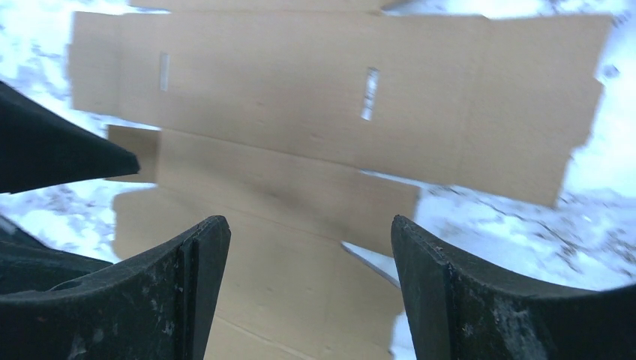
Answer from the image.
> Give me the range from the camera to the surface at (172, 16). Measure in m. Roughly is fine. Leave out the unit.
0.26
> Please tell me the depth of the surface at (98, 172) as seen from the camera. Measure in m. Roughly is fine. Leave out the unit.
0.20
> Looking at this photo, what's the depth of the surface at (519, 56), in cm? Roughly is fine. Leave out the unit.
16
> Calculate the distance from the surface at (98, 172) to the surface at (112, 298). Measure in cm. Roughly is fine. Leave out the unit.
16
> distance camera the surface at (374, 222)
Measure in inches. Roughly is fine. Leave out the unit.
8
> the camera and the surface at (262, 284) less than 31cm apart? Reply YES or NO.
YES.
